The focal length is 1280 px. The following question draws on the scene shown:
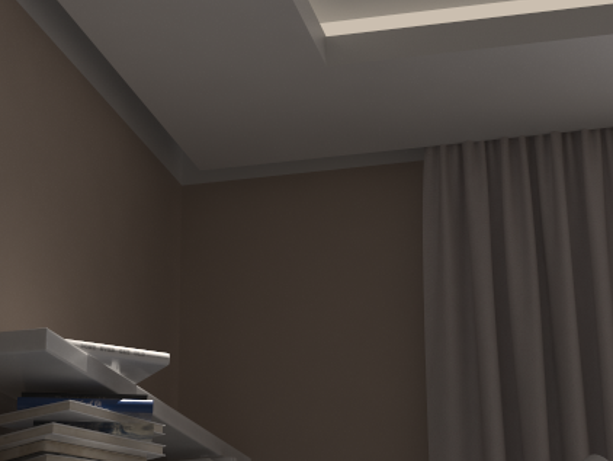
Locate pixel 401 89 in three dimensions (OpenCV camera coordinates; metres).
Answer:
(0.27, -0.39, 3.61)

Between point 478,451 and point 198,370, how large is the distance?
3.04ft

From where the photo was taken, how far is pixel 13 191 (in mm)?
3098

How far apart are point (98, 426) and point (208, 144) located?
4.47ft

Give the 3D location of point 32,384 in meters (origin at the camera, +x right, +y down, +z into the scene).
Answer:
(-0.59, 0.34, 2.86)

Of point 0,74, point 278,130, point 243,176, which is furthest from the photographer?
point 243,176

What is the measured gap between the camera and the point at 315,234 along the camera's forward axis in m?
4.04

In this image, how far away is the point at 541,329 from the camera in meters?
3.61

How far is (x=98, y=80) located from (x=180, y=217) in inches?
25.9

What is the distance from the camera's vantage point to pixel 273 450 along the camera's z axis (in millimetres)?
3822

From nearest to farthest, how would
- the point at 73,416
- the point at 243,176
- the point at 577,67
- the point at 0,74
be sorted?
the point at 73,416 < the point at 0,74 < the point at 577,67 < the point at 243,176

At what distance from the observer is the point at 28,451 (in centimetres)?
273

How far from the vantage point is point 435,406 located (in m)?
3.65

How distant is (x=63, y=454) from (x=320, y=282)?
1.40 meters

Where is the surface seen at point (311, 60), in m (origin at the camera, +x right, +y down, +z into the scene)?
(0.02, -0.45, 3.48)

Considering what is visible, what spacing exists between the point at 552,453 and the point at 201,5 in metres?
1.53

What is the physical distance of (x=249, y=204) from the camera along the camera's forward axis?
13.6ft

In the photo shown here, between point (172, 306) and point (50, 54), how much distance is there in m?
0.95

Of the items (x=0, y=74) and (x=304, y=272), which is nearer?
(x=0, y=74)

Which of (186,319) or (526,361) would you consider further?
(186,319)

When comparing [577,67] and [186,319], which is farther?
[186,319]

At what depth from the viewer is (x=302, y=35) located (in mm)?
3360

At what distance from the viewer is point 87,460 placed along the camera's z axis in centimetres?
276
